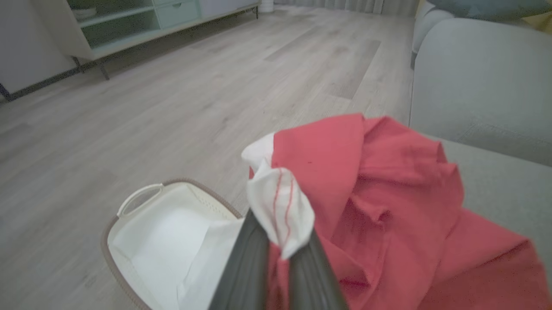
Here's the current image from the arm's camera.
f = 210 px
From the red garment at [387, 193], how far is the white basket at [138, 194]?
21.7 inches
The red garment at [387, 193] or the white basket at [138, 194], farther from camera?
The white basket
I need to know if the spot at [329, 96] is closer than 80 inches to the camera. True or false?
True
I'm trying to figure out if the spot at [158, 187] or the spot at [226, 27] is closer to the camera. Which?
The spot at [158, 187]
